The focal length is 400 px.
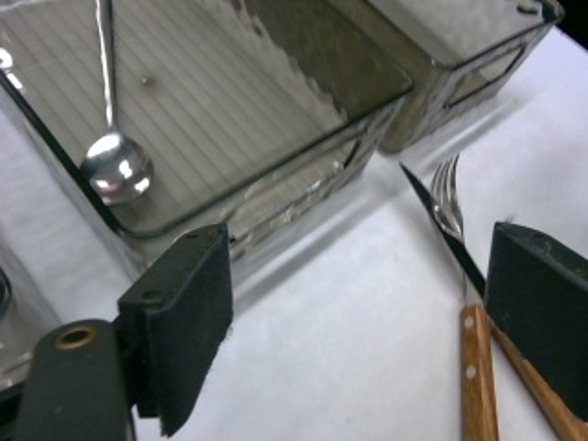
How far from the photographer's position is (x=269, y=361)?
192mm

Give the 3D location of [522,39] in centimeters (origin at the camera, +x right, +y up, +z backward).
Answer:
(15.0, 11.9, -24.8)

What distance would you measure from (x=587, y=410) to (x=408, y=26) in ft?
1.17

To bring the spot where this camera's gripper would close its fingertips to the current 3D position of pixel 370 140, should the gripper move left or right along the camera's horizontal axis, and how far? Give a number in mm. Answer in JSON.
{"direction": "right", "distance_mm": 21}

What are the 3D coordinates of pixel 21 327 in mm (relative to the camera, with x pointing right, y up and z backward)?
(-83, -33, -129)

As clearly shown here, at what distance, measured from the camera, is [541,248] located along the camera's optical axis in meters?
0.08

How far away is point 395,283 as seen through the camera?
0.22m

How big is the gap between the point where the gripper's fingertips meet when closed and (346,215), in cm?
12.9

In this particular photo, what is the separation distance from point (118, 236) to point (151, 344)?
7.2 cm

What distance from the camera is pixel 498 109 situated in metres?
0.32

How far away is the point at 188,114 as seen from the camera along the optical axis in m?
0.25

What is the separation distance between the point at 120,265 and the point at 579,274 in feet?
0.62

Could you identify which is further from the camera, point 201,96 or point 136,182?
point 201,96

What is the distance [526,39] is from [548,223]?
12.7 centimetres

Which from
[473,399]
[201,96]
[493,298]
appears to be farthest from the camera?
[201,96]

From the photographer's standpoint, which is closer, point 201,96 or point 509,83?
point 201,96

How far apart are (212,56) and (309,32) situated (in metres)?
0.08

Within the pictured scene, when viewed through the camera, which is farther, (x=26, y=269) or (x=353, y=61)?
(x=353, y=61)

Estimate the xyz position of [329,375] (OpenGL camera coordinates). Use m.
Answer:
(0.018, -0.076, -0.193)

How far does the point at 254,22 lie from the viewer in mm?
291

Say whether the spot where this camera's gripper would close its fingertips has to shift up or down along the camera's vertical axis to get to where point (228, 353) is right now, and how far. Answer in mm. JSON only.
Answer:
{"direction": "down", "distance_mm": 55}

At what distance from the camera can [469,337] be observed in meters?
0.20

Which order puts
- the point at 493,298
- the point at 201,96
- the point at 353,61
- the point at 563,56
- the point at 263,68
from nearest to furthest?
the point at 493,298 → the point at 353,61 → the point at 201,96 → the point at 263,68 → the point at 563,56

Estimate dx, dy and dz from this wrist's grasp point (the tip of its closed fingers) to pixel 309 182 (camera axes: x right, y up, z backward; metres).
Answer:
(-0.011, 0.027, -0.090)

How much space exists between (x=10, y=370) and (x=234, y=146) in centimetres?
15.6

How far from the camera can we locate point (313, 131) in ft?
0.88

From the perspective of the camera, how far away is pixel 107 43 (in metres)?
0.27
